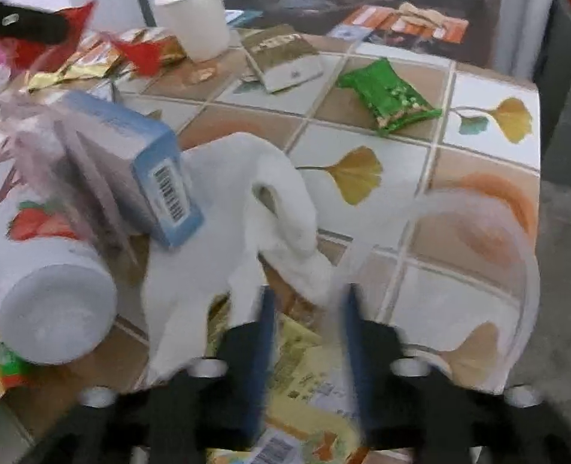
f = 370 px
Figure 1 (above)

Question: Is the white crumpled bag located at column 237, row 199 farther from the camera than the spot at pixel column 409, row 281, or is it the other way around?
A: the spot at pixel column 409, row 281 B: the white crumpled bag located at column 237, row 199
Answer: B: the white crumpled bag located at column 237, row 199

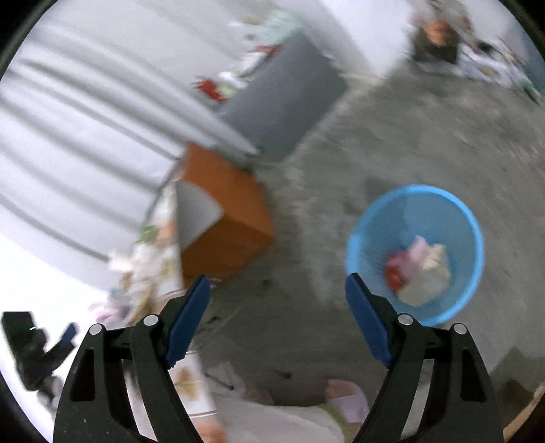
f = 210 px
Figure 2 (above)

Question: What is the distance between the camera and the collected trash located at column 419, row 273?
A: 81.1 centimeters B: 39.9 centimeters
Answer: B: 39.9 centimeters

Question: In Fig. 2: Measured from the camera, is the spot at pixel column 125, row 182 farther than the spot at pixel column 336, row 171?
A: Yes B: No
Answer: A: Yes

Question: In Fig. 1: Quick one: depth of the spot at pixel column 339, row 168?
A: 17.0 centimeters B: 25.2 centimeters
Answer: B: 25.2 centimeters

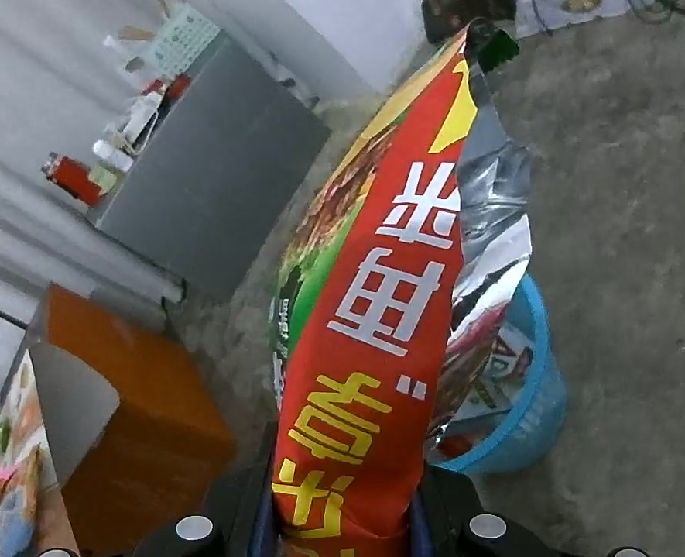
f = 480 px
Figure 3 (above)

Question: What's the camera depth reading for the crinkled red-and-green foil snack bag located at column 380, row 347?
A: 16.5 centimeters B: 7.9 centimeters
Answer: B: 7.9 centimeters

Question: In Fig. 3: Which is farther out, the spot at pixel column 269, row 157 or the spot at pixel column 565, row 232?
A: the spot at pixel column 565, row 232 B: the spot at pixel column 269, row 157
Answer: B: the spot at pixel column 269, row 157

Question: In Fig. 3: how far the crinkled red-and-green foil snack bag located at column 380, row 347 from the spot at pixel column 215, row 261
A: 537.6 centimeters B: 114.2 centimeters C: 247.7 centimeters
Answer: B: 114.2 centimeters

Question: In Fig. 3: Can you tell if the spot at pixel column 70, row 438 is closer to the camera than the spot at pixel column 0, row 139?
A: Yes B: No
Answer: A: Yes

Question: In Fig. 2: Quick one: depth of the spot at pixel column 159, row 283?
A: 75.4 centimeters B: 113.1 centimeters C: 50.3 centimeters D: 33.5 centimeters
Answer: D: 33.5 centimeters

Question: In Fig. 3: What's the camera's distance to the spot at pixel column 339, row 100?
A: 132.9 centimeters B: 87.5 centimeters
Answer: A: 132.9 centimeters

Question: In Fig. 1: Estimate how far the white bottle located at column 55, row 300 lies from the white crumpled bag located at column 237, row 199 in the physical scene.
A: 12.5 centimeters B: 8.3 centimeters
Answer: A: 12.5 centimeters

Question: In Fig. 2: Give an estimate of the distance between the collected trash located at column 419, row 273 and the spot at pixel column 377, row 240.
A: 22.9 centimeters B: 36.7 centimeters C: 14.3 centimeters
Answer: C: 14.3 centimeters

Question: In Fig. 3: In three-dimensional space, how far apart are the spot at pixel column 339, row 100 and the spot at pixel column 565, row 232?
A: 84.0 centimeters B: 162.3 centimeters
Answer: A: 84.0 centimeters

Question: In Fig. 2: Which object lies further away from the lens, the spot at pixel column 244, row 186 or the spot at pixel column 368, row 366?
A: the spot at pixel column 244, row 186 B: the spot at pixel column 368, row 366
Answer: A: the spot at pixel column 244, row 186

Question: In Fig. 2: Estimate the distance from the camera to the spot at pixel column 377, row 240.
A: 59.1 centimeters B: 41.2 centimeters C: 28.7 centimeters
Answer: B: 41.2 centimeters

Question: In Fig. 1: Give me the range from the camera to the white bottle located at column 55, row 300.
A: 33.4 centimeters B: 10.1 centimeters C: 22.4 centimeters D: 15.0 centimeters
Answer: D: 15.0 centimeters

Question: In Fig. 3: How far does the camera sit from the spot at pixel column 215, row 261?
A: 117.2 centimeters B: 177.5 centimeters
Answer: A: 117.2 centimeters

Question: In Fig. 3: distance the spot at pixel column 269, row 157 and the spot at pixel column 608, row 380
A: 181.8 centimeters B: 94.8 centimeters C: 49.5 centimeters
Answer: B: 94.8 centimeters

